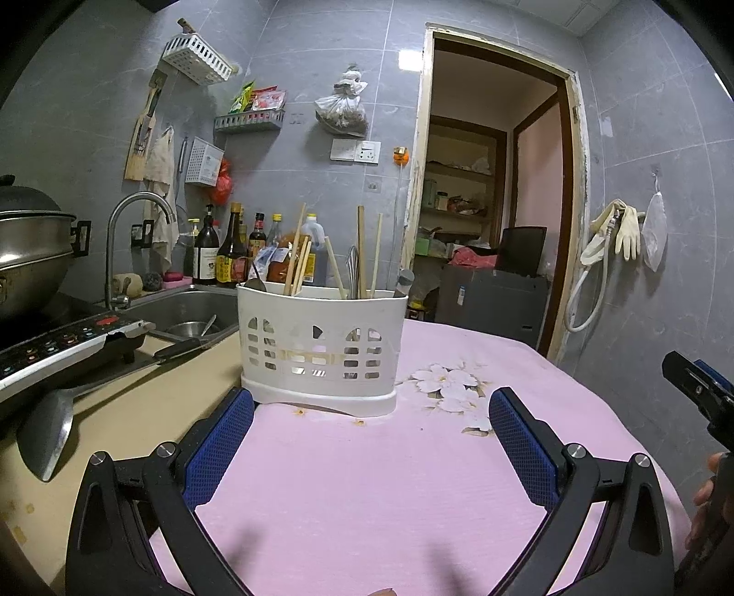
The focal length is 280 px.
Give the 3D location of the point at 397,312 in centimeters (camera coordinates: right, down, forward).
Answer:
(2.9, 0.3, 28.0)

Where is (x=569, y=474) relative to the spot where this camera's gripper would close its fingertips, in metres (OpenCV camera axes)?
(0.058, 0.013, -0.075)

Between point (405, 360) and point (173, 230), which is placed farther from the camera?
point (173, 230)

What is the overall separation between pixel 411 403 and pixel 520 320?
130.2 cm

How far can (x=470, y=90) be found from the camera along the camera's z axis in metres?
1.691

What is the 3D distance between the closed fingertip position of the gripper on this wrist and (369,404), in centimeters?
17.2

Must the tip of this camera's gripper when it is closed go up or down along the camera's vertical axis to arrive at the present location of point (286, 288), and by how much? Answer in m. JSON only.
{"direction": "up", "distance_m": 0.060}

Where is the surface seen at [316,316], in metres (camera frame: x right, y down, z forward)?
(-0.050, 0.007, 0.266)

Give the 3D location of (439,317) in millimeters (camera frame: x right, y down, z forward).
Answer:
(451, 53, 1763)

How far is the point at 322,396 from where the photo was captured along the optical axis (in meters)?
0.285

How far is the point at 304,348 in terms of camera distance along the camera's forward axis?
0.900 feet

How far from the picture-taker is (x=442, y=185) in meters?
2.138

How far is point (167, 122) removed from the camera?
541mm

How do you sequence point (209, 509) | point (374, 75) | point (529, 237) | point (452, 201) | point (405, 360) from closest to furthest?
point (209, 509) → point (405, 360) → point (374, 75) → point (529, 237) → point (452, 201)

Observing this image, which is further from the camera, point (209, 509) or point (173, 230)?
point (173, 230)

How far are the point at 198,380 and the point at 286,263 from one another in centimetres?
59.9

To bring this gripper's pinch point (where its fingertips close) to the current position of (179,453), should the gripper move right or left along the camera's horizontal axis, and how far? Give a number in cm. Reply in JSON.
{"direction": "left", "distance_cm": 5.7}

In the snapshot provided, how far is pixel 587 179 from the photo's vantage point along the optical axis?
2.716 feet

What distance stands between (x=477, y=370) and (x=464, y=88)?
2.405 m

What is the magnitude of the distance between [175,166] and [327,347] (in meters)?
0.854

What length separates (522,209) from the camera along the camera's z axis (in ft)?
5.685

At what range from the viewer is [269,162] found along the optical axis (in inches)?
35.79

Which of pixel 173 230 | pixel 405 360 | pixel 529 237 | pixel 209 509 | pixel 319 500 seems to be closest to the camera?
pixel 209 509

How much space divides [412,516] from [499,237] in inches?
89.06

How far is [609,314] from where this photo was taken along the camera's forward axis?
0.803 m

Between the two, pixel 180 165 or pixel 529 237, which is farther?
pixel 529 237

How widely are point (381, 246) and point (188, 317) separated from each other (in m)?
0.678
